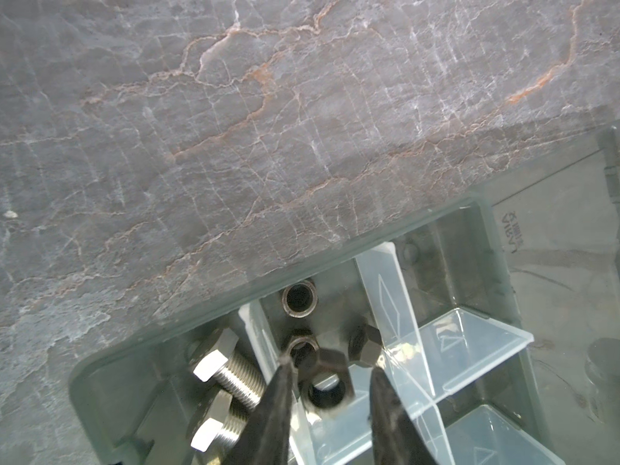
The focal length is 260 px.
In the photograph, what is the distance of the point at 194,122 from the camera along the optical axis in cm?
14.4

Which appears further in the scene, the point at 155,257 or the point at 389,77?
the point at 389,77

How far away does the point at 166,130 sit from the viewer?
0.142 metres

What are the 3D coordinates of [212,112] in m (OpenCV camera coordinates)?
(-0.052, -0.062, 0.146)

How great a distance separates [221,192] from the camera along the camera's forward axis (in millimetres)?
147

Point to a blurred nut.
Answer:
[327, 388]

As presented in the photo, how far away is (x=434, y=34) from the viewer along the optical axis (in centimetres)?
16.8

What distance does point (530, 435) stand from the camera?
0.146 meters

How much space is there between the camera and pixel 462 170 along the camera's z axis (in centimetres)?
17.4

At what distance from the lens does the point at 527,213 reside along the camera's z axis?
0.185m

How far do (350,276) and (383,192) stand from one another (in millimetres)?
54

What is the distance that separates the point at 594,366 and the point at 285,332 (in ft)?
0.866

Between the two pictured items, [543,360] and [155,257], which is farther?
[543,360]

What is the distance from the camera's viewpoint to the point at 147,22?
139 mm

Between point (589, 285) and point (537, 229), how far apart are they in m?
0.072

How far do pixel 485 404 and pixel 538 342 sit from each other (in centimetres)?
6.5

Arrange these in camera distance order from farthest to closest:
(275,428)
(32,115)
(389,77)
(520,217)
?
(520,217), (389,77), (32,115), (275,428)

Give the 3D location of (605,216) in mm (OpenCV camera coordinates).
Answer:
(249, -13, 199)
